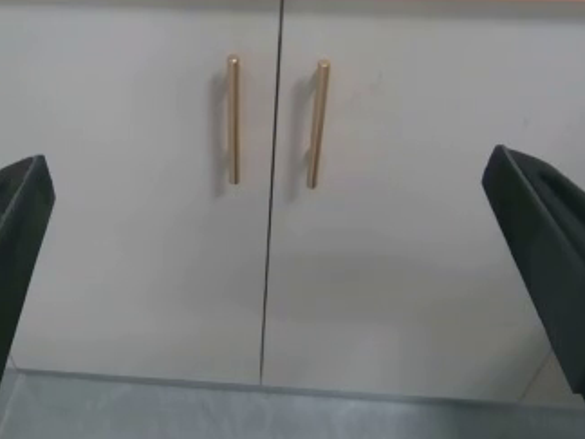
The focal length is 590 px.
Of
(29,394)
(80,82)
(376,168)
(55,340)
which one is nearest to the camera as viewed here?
(80,82)

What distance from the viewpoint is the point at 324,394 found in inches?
40.58

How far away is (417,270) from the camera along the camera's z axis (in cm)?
73.0

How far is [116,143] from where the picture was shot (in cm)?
58.9

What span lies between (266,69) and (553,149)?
0.296 metres

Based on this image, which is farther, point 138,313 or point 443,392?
point 443,392

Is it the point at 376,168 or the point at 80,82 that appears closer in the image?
the point at 80,82

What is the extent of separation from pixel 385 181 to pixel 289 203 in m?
0.106

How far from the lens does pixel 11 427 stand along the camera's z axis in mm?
935

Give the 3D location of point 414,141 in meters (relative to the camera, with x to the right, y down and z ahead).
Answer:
(0.119, -0.077, 0.593)

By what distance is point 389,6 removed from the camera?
1.616 feet

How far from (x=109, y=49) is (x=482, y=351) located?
2.124 ft

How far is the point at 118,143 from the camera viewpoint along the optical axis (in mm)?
589

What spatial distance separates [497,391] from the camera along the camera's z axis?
924 millimetres

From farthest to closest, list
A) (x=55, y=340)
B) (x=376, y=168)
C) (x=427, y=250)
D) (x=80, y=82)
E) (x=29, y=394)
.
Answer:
1. (x=29, y=394)
2. (x=55, y=340)
3. (x=427, y=250)
4. (x=376, y=168)
5. (x=80, y=82)

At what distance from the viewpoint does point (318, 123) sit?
1.775ft

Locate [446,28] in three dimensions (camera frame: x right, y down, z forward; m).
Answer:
(0.131, -0.164, 0.507)

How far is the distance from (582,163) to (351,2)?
0.975 feet

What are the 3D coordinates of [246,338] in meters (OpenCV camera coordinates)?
(-0.069, 0.172, 0.834)

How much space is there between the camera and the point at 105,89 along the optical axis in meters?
0.544

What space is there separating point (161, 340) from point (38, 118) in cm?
39.7

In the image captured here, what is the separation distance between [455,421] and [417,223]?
49.4 centimetres

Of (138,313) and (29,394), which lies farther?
(29,394)
